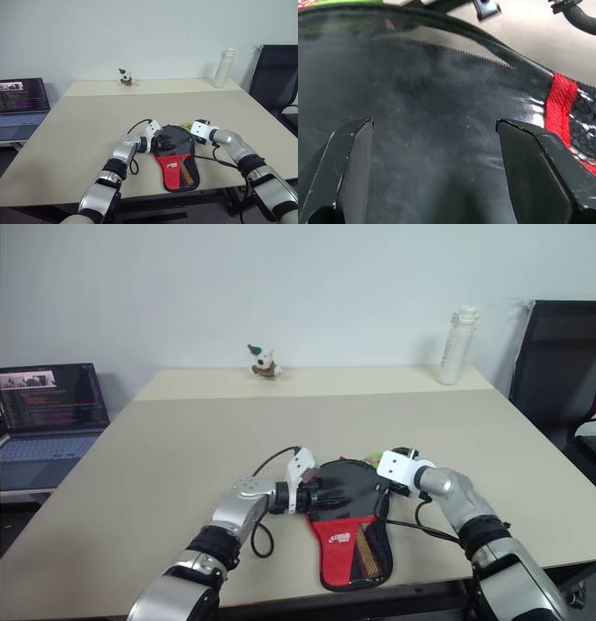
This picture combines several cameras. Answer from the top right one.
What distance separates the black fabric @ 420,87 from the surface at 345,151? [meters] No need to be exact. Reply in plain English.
Measured point to point, the black fabric @ 420,87 and the surface at 345,151 are 0.09 meters apart.

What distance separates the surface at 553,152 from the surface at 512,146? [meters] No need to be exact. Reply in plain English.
Measured point to point, the surface at 553,152 and the surface at 512,146 are 0.02 meters apart.

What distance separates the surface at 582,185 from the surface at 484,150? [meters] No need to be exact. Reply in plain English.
Measured point to point, the surface at 582,185 and the surface at 484,150 are 0.07 meters apart.

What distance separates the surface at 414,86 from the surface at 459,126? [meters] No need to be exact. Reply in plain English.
Measured point to point, the surface at 414,86 and the surface at 459,126 are 0.03 meters apart.

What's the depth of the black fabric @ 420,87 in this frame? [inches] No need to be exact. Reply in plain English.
The camera sees the black fabric @ 420,87 at a depth of 6 inches.

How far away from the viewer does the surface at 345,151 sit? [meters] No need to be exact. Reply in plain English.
Looking through the camera, the surface at 345,151 is about 0.07 meters away.

